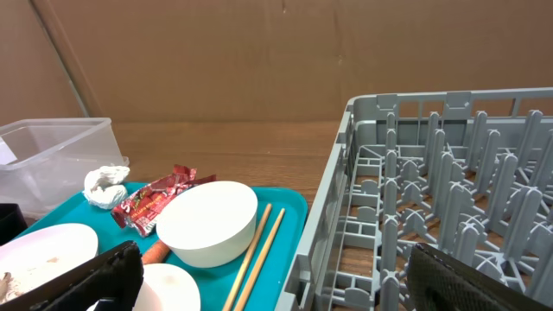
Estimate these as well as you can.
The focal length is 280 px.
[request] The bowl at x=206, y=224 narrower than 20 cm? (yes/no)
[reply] Yes
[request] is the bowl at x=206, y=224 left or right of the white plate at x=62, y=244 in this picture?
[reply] right
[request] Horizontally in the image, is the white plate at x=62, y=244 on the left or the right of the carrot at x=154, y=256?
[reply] left
